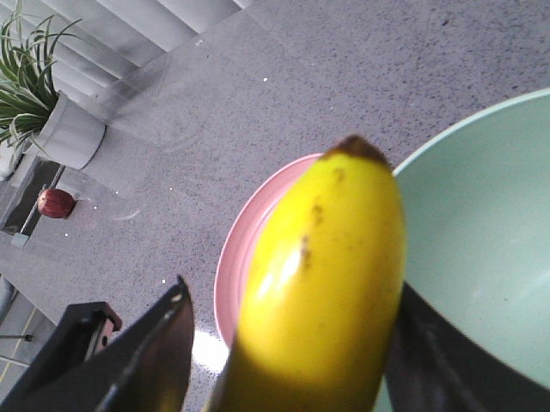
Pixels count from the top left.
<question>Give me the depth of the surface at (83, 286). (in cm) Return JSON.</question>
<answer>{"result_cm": 73.8}</answer>
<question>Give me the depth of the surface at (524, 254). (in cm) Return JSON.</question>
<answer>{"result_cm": 23.0}</answer>
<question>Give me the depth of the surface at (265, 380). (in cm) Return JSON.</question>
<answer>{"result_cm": 8.5}</answer>
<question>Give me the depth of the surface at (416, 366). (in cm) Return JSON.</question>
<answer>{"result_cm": 8.2}</answer>
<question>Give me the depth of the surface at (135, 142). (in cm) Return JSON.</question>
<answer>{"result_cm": 89.6}</answer>
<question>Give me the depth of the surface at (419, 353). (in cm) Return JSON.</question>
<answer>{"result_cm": 8.1}</answer>
